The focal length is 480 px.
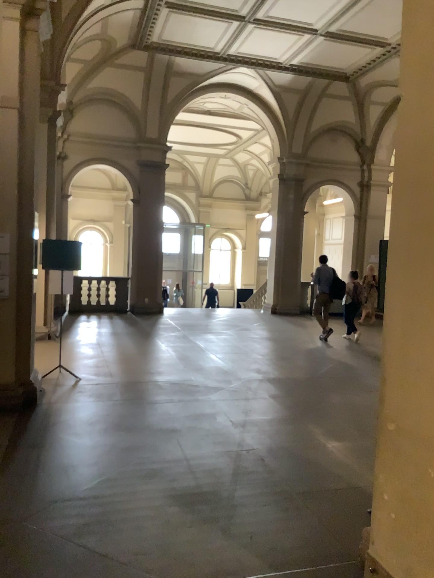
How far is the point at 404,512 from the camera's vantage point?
2.16m

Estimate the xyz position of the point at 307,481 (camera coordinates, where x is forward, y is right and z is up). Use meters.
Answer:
(3.63, 0.69, -1.49)

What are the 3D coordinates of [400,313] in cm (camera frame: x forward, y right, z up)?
(227, 86, -15)

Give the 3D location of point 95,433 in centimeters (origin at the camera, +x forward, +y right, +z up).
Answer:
(438, -110, -137)

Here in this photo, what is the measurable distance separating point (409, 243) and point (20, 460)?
324 centimetres

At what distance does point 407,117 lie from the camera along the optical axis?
2.22m

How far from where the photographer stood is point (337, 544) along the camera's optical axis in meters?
2.84

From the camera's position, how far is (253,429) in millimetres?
4652

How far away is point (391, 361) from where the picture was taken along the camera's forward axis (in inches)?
91.1

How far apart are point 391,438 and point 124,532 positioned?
167cm

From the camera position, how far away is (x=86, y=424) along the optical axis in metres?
4.59

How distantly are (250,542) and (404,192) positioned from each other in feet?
7.02

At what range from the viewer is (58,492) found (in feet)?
10.8

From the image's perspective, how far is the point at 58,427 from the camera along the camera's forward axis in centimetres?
448

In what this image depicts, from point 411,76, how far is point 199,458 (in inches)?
123

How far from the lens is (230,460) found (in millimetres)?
3930
